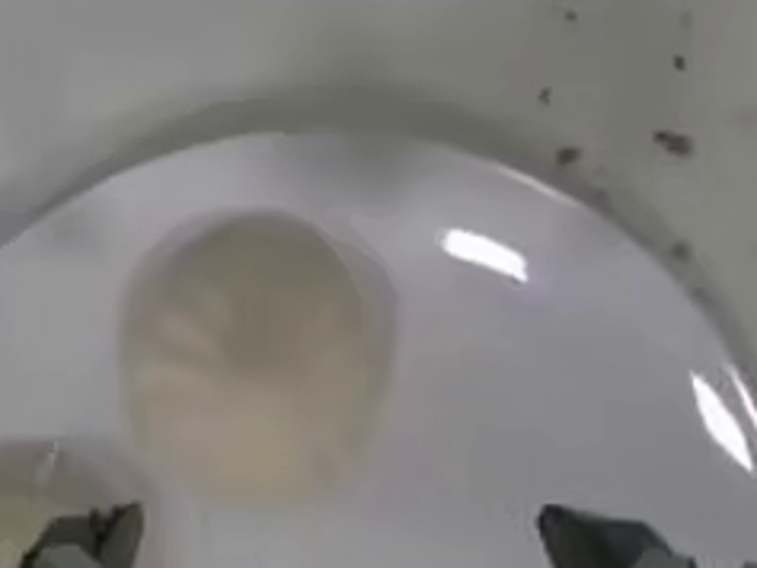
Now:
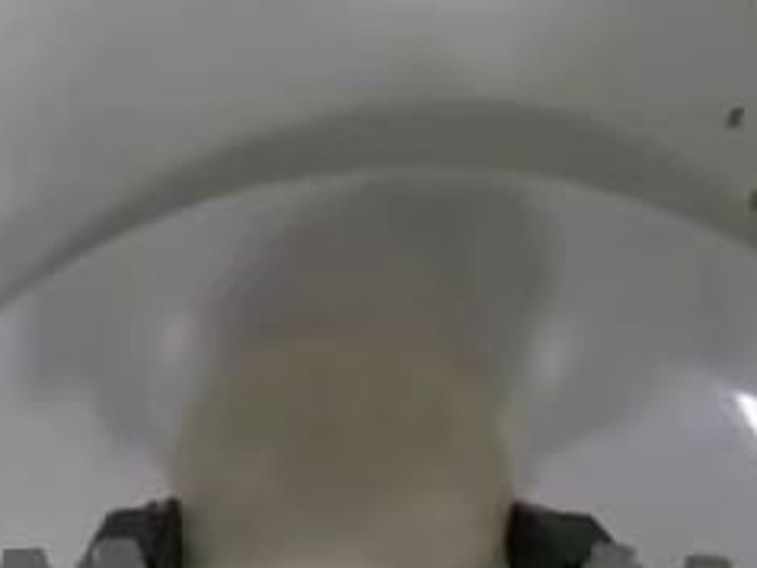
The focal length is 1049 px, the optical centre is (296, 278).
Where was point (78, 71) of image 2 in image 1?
[61, 62]
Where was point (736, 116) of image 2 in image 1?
[545, 95]
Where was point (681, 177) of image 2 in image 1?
[507, 140]
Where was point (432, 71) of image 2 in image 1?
[325, 63]
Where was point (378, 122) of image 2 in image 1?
[286, 100]
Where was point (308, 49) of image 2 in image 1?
[233, 46]
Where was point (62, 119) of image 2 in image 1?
[50, 97]
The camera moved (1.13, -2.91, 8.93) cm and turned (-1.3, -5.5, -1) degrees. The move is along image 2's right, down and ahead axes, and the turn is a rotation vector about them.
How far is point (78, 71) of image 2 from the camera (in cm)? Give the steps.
Match in image 1: (61, 62)
Lens distortion: small
Corrected for the turn = (61, 62) rotated by (1.3, 5.5, 1) degrees = (168, 38)
Shift in x = 168 − 78 = 90 px
Pixels from centre = 168 − 296 = -128 px
Depth = (focal length × move right − pixels from centre × move ahead) ÷ shift = (1049 × 1.13 − (-128) × 8.93) ÷ 90 = (1185.37 − (-1143.04)) ÷ 90 = 2328.41 ÷ 90 = 25.9 cm
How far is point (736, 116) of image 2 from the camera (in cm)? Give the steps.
Match in image 1: (545, 95)
Lens distortion: small
Corrected for the turn = (545, 95) rotated by (1.3, 5.5, 1) degrees = (659, 70)
Shift in x = 659 − 736 = -77 px
Pixels from centre = 659 − 296 = 363 px
Depth = (focal length × move right − pixels from centre × move ahead) ÷ shift = (1049 × 1.13 − 363 × 8.93) ÷ (-77) = (1185.37 − 3241.59) ÷ (-77) = -2056.22 ÷ (-77) = 26.7 cm
